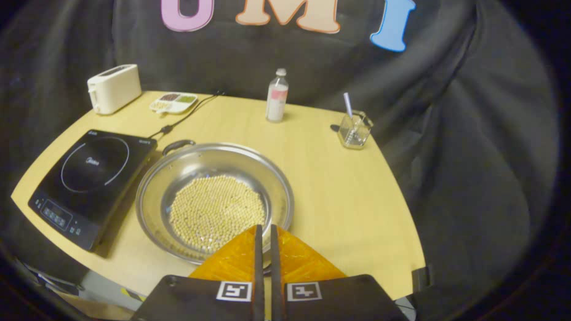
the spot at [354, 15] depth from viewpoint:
0.524 m
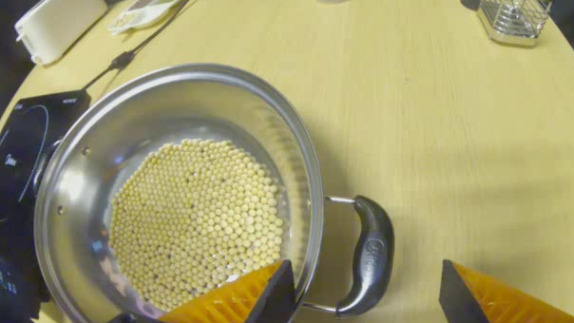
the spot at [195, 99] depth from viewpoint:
0.279 m
